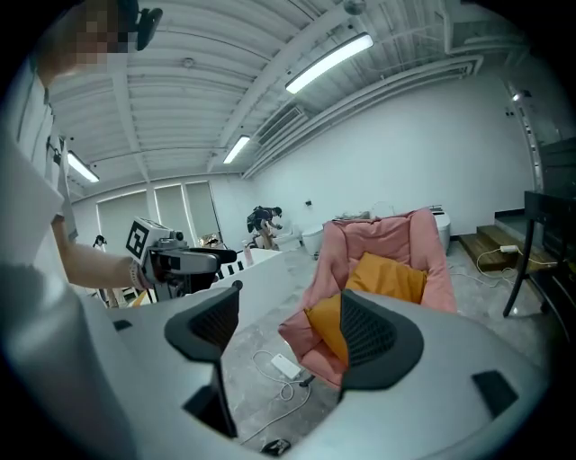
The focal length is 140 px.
I'm trying to figure out if the surface at [303, 304] or the surface at [299, 298] is closer to the camera. Which? Answer in JSON.
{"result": "surface at [303, 304]"}
Find the pillow. Give the pixel, then the depth in m. Answer in JSON.
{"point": [386, 276], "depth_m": 0.49}
